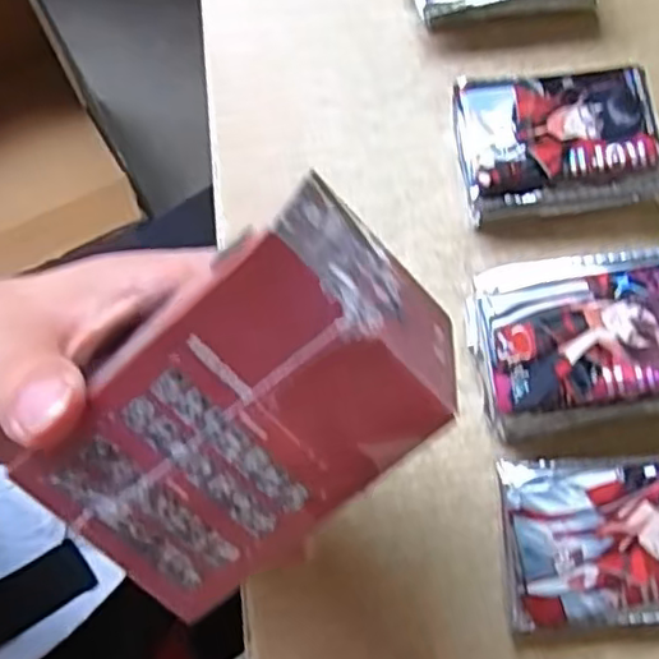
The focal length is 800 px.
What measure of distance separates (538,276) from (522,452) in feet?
0.25

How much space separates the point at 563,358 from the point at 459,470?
6.6 cm

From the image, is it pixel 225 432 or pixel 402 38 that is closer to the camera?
pixel 225 432

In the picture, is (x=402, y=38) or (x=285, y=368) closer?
(x=285, y=368)

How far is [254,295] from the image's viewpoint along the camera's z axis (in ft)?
0.62

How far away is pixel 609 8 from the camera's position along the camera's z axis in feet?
1.29

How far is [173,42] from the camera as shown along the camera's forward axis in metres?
1.14

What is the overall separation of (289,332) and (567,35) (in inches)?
11.08

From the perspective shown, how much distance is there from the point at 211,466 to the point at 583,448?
0.619 feet

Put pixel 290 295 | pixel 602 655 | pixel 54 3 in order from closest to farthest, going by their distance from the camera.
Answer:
pixel 290 295 → pixel 602 655 → pixel 54 3

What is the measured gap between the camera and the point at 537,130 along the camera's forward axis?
1.139 ft

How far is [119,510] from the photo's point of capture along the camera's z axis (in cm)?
21.3

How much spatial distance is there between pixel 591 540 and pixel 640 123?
0.18 metres

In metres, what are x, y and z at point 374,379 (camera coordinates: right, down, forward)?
(0.011, 0.012, 0.191)

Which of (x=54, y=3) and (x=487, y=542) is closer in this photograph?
(x=487, y=542)

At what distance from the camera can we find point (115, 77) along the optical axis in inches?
45.45

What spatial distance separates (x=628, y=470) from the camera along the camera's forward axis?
31.5 centimetres

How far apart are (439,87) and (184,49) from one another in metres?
0.84

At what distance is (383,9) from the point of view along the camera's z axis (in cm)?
39.5

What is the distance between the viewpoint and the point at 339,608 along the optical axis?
0.32 m

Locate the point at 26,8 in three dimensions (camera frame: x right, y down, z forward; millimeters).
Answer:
(-308, -329, 856)

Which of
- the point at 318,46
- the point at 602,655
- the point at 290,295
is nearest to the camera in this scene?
the point at 290,295

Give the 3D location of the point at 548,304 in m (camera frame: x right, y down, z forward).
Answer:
(0.091, -0.010, 0.323)
